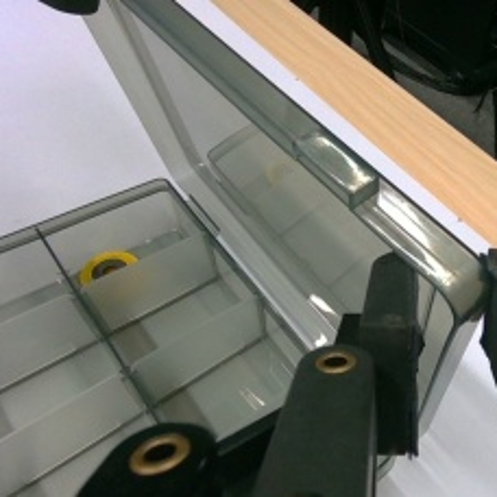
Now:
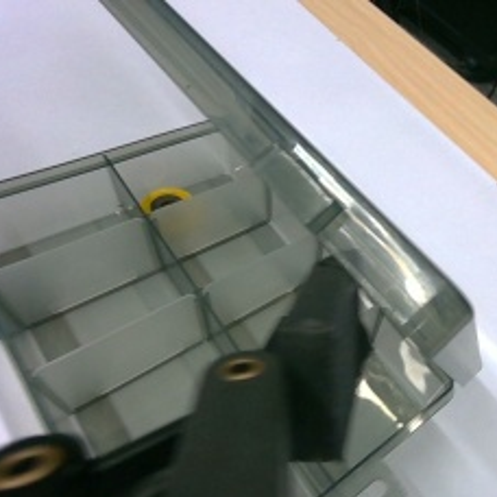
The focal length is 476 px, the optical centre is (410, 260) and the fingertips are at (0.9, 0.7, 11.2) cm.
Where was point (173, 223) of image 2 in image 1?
[109, 293]
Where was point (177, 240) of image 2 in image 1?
[117, 309]
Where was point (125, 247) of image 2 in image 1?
[65, 318]
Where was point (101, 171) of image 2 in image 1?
[35, 243]
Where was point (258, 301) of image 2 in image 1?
[204, 365]
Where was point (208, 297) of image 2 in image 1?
[139, 370]
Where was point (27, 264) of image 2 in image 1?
out of view
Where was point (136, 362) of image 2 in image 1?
[70, 443]
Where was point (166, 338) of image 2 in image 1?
[103, 415]
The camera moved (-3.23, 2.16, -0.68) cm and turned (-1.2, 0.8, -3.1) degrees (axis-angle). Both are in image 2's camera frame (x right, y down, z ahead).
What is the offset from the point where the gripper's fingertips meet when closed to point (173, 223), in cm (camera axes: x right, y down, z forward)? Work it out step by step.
Match in image 1: (109, 293)
Lens distortion: small
Corrected for the turn = (109, 293) rotated by (1.2, -0.8, 3.1) degrees = (99, 267)
Shift in x = 99 - 173 = -74 px
Pixels from centre = 99 - 410 = -311 px
Depth = (focal length * move right - pixels from centre * move ahead) / shift = (476 * (-3.23) - (-311) * (-0.68)) / (-74) = (-1537.48 - 211.48) / (-74) = -1748.96 / (-74) = 23.6 cm
Right of the camera ≈ -11.9 cm
Down from the camera ≈ -1.9 cm
Offset = (right, down, depth) - fingertips = (-11.9, -1.9, 23.6) - (0.9, 0.7, 11.2) = (-12.8, -2.6, 12.4) cm
Between the fingers? no
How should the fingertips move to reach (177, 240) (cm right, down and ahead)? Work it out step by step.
Match in image 1: (117, 309)
Lens distortion: small
Corrected for the turn = (117, 309) rotated by (1.2, -0.8, 3.1) degrees = (106, 283)
Shift in x = 106 - 177 = -71 px
Pixels from centre = 106 - 410 = -304 px
Depth = (focal length * move right - pixels from centre * move ahead) / shift = (476 * (-3.23) - (-304) * (-0.68)) / (-71) = (-1537.48 - 206.72) / (-71) = -1744.2 / (-71) = 24.6 cm
Right of the camera ≈ -12.2 cm
Down from the camera ≈ -1.0 cm
Offset = (right, down, depth) - fingertips = (-12.2, -1.0, 24.6) - (0.9, 0.7, 11.2) = (-13.1, -1.7, 13.4) cm
Between the fingers? no
